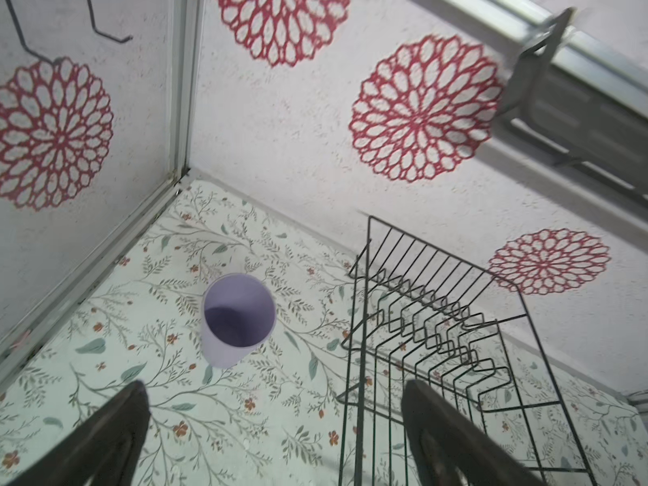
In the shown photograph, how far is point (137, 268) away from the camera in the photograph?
15.21 inches

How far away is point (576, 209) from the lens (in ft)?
1.70

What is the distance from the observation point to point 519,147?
1.207 feet

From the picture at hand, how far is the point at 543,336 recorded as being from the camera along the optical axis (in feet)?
2.42

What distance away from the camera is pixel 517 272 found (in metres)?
0.63

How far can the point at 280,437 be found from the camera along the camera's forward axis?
36.1 cm

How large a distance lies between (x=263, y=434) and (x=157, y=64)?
0.53 meters

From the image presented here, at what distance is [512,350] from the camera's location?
0.68 metres

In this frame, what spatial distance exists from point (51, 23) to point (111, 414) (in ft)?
1.13

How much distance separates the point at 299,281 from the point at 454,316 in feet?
1.11

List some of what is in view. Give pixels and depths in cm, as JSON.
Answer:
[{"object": "lilac cup", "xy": [237, 319], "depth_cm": 38.9}]

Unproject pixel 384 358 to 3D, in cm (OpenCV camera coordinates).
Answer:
(9.6, 18.2, 48.1)

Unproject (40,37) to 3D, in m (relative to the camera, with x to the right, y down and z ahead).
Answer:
(-0.263, -0.181, 0.211)

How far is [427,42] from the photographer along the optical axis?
392mm

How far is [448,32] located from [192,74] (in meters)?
0.39

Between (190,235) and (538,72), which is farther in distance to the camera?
(190,235)

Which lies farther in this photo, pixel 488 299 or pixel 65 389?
pixel 488 299
